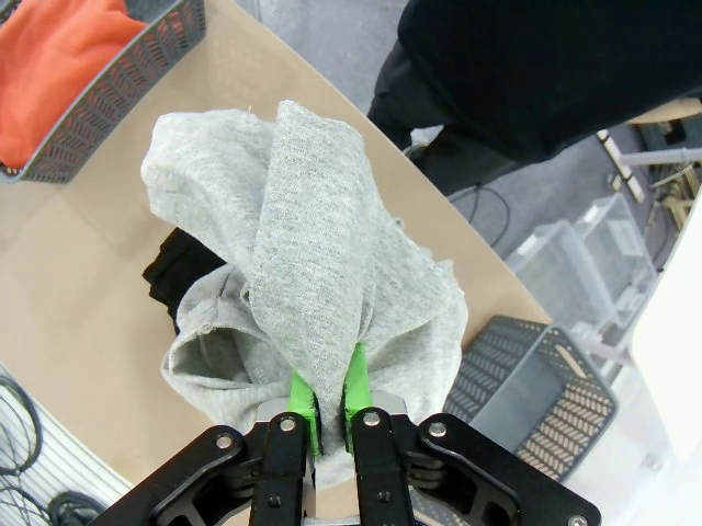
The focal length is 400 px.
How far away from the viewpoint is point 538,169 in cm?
153.2

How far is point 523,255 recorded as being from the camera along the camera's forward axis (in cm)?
141.4

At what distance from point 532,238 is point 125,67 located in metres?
1.495

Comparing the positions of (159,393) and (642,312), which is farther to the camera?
(642,312)

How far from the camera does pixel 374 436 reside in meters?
0.096

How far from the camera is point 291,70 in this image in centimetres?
46.0

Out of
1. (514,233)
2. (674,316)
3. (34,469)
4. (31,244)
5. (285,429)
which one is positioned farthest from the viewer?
(514,233)

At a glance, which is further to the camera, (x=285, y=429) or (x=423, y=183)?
(x=423, y=183)

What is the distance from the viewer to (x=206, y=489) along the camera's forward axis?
0.085m

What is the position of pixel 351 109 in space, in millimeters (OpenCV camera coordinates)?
(1, -205, 479)

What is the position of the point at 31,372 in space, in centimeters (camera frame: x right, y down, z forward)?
(-44.8, 14.2, 41.7)

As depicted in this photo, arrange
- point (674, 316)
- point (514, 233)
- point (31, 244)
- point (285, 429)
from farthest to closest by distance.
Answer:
point (514, 233) → point (674, 316) → point (31, 244) → point (285, 429)

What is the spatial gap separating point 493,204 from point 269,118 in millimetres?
1233

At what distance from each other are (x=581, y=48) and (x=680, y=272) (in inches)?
24.10

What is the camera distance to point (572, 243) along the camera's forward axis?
1.458m

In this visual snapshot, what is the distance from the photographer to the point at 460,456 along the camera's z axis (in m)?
0.088

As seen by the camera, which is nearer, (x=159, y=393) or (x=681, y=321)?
(x=159, y=393)

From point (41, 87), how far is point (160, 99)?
0.168 meters

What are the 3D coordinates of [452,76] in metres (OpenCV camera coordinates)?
(0.145, -0.278, 0.512)

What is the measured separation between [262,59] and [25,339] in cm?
49.6

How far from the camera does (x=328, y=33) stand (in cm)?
131.9

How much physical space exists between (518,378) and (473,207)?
103.7cm

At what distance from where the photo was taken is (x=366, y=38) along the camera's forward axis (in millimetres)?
1349
